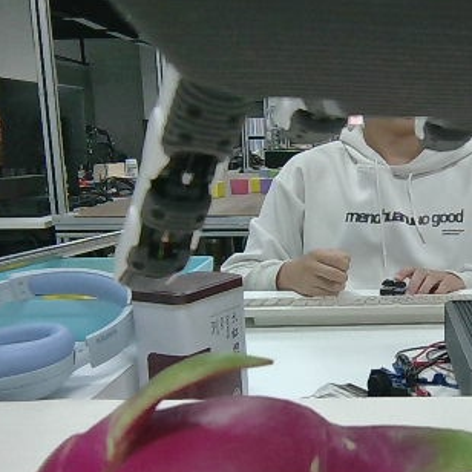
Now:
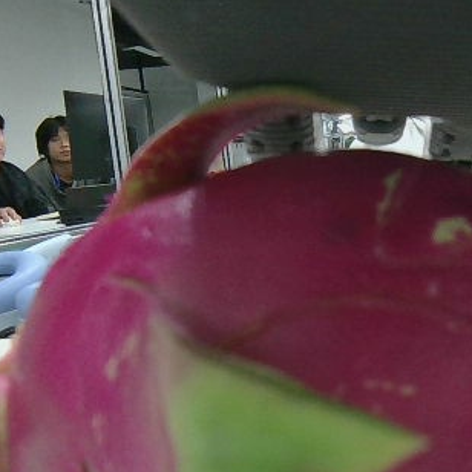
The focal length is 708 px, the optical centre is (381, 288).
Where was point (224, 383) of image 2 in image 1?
out of view
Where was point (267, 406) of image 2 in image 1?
out of view
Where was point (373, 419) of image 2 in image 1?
out of view
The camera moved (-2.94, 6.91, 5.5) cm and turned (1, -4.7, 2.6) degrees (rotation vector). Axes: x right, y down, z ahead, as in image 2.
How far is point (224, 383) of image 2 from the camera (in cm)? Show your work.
In image 1: out of view, so can't triangulate
Depth ≈ 9.2 cm
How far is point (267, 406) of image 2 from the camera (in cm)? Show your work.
In image 1: out of view, so can't triangulate
Depth ≈ 9.1 cm
